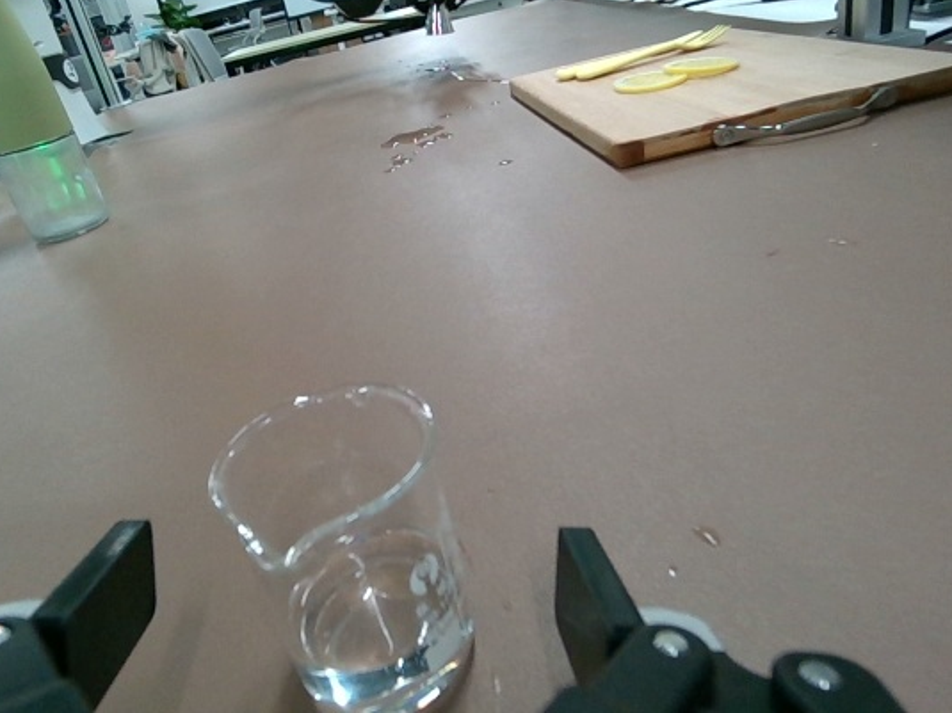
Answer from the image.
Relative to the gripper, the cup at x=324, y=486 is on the left.
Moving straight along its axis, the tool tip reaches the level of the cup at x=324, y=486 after four centimetres.
